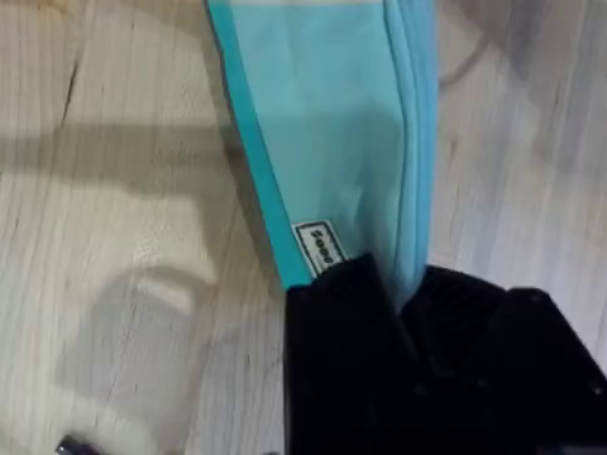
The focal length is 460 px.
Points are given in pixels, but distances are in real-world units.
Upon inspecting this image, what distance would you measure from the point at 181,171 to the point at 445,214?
15.5 cm

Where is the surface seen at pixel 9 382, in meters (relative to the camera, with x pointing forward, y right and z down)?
(0.219, -0.145, 0.077)

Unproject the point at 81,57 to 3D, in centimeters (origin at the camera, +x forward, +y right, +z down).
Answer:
(22.3, -11.0, -8.4)

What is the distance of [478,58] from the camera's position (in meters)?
0.282

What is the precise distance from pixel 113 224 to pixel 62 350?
68 mm

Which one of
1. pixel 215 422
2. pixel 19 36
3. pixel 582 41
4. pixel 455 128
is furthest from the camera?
pixel 582 41

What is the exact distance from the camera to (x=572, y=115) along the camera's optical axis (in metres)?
0.300

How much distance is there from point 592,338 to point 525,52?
187mm

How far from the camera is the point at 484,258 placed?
28.7cm

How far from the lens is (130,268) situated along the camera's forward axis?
0.232m

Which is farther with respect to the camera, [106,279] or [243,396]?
[243,396]

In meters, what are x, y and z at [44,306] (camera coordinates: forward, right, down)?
(0.222, -0.129, 0.039)

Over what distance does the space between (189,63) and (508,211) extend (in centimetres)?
20.7

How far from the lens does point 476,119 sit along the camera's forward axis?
0.283 metres

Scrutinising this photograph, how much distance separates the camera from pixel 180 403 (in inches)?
9.48

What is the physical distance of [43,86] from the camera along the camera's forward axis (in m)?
0.219

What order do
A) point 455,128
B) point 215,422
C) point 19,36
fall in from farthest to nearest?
point 455,128
point 215,422
point 19,36

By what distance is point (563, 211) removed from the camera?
301 millimetres

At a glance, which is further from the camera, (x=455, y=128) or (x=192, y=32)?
(x=455, y=128)

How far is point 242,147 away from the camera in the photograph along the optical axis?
24.5cm

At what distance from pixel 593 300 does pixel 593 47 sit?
16.1 centimetres

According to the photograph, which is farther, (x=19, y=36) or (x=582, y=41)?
(x=582, y=41)
